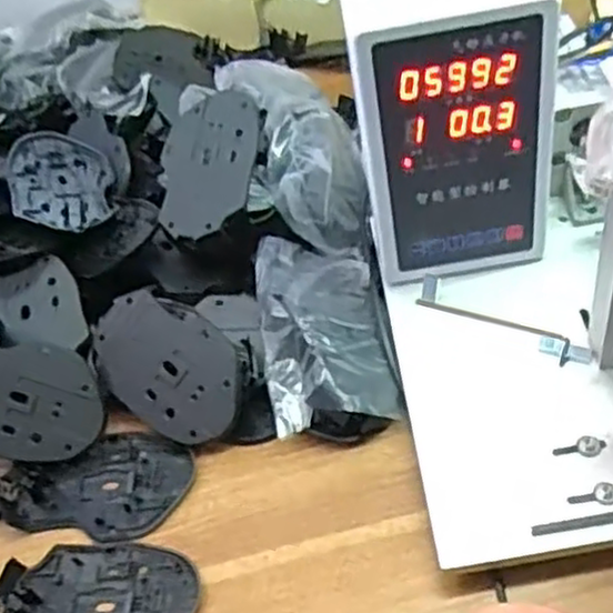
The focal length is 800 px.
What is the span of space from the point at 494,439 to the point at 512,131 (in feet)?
0.578

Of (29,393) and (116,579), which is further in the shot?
(29,393)

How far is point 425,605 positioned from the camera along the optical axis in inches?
16.00

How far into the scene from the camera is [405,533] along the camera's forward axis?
439 mm

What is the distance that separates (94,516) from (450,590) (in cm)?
21.7

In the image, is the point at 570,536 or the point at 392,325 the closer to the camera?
the point at 570,536

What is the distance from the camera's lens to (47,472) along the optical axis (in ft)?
1.645

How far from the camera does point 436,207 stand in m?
0.501

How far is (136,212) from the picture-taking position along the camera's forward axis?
61.3cm

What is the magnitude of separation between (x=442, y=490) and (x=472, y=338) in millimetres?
111

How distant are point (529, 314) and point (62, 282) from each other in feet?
1.100

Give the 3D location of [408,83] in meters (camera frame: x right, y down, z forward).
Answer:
(0.055, -0.118, 0.441)

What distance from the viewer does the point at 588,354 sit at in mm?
473

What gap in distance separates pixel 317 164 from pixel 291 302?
0.315ft

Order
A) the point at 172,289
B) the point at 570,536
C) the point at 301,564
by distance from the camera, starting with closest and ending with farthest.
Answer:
the point at 570,536, the point at 301,564, the point at 172,289

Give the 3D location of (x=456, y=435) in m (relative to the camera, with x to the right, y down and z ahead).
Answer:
(0.086, 0.074, 0.447)

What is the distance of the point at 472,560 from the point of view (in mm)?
397

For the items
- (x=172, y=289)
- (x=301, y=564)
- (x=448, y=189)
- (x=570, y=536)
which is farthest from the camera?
(x=172, y=289)

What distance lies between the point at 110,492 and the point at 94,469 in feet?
0.075

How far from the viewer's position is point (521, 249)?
524 millimetres

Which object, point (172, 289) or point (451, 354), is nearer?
point (451, 354)

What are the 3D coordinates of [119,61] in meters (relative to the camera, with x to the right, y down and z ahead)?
(-0.166, -0.217, 0.758)

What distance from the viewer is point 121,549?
46.4cm
